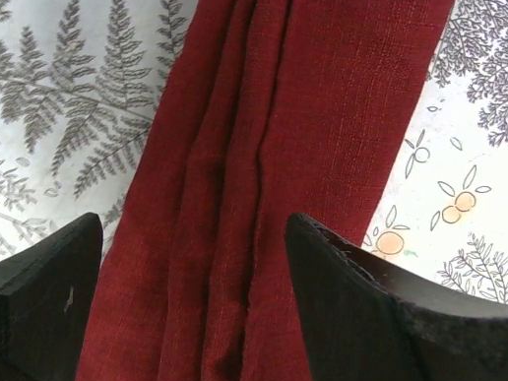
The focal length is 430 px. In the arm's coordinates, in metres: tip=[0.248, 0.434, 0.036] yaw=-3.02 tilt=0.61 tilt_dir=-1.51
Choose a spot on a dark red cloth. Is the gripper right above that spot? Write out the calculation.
Dark red cloth: pixel (299, 72)
Spot straight below the gripper: (191, 209)
Error right in the picture ≈ 0.038 m
Error up in the picture ≈ 0.051 m
Picture right, in the arm's axes = (cos(yaw), sin(yaw)) = (cos(-3.02), sin(-3.02)) = (-0.993, -0.121)
Picture up, in the arm's axes = (-sin(yaw), cos(yaw)) = (0.121, -0.993)
Move = error right × picture right + error up × picture up = 0.038 × (-0.993, -0.121) + 0.051 × (0.121, -0.993) = (-0.032, -0.055) m
New position = tip + move = (0.248, 0.434) + (-0.032, -0.055) = (0.216, 0.379) m
Length of the move = √((-0.032)² + (-0.055)²) = 0.064 m
Lined up (within 0.02 m)? 0.064 ≥ 0.02, so no
